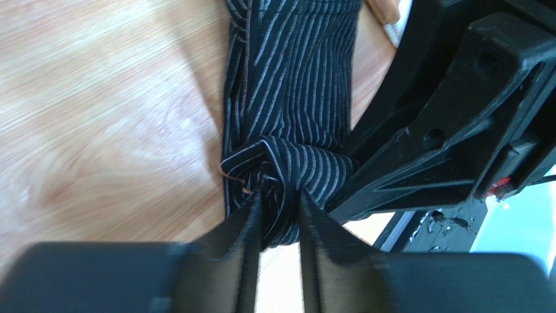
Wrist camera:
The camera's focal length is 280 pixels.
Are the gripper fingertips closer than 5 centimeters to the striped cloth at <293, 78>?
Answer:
No
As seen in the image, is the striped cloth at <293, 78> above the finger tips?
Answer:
Yes
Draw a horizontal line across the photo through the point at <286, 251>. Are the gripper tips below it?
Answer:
No
